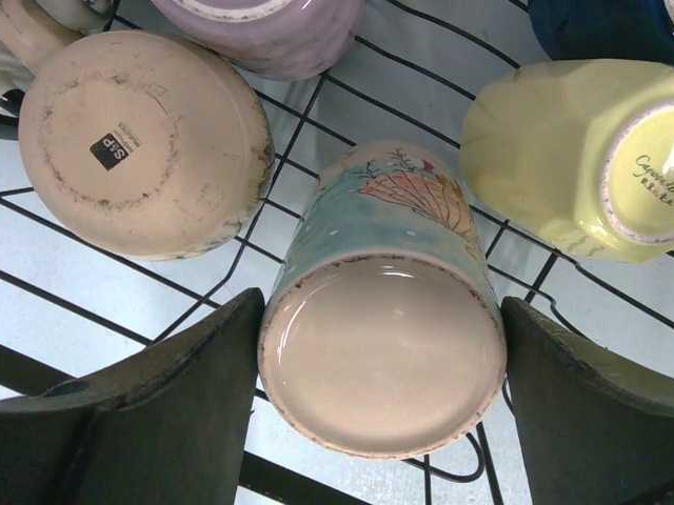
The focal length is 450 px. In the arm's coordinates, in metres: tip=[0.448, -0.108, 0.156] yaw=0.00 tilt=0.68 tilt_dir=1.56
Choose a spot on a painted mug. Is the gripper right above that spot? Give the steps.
Painted mug: at (147, 147)
Going straight down, the gripper lands at: (389, 308)
Offset right in the image ≈ -0.091 m
Offset up in the image ≈ 0.053 m
Image right, in the arm's axes = (cos(yaw), sin(yaw)) = (cos(0.00), sin(0.00)) = (1.000, 0.000)
Image up, in the arm's axes = (-sin(yaw), cos(yaw)) = (0.000, 1.000)
Move = offset right * image right + offset up * image up = -0.091 * (1.000, 0.000) + 0.053 * (0.000, 1.000) = (-0.091, 0.053) m
New position = tip + move = (0.448, -0.108) + (-0.091, 0.053) = (0.357, -0.055) m
Length of the move = sqrt((-0.091)^2 + 0.053^2) = 0.105 m
Lined up (within 0.02 m)? 0.105 >= 0.02, so no
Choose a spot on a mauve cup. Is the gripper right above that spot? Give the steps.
Mauve cup: at (284, 37)
Going straight down, the gripper lands at: (389, 308)
Offset right in the image ≈ -0.041 m
Offset up in the image ≈ 0.096 m
Image right, in the arm's axes = (cos(yaw), sin(yaw)) = (cos(0.00), sin(0.00)) = (1.000, 0.000)
Image up, in the arm's axes = (-sin(yaw), cos(yaw)) = (0.000, 1.000)
Move = offset right * image right + offset up * image up = -0.041 * (1.000, 0.000) + 0.096 * (0.000, 1.000) = (-0.041, 0.096) m
New position = tip + move = (0.448, -0.108) + (-0.041, 0.096) = (0.407, -0.012) m
Length of the move = sqrt((-0.041)^2 + 0.096^2) = 0.104 m
Lined up (within 0.02 m)? 0.104 >= 0.02, so no
